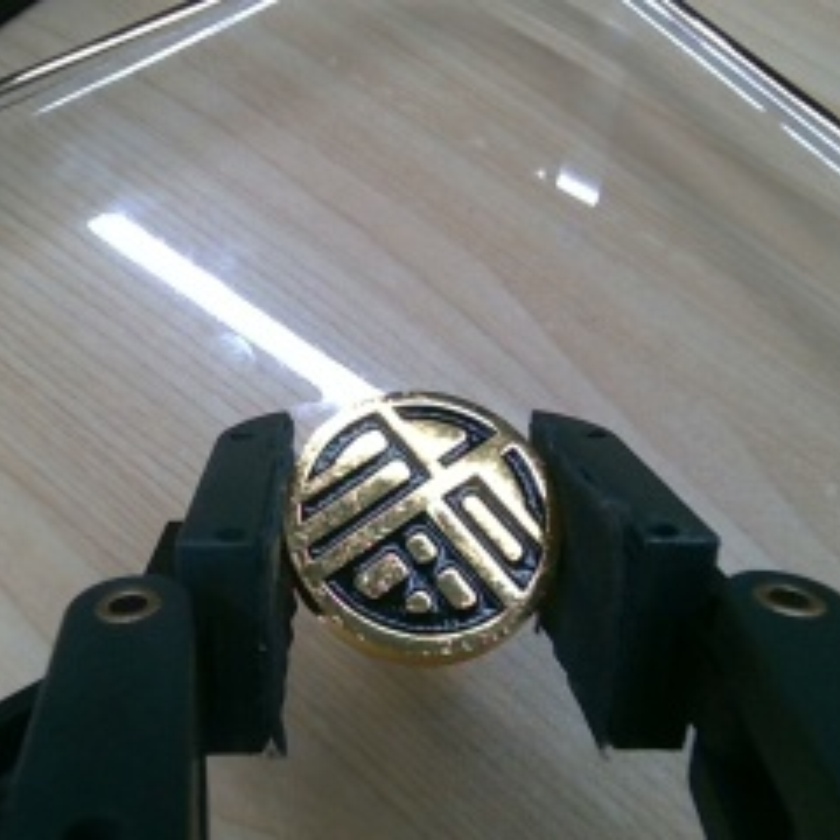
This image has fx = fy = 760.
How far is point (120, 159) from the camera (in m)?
0.169
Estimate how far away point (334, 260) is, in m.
0.162
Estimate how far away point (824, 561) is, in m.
0.142
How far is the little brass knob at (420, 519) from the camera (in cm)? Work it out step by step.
True span ≈ 3.3 cm
Edges: (420, 393), (420, 663)
Span in the image = 663 - 393 = 270 px
Depth = focal length * true span / span in the image = 760 * 3.3 / 270 = 9.3 cm
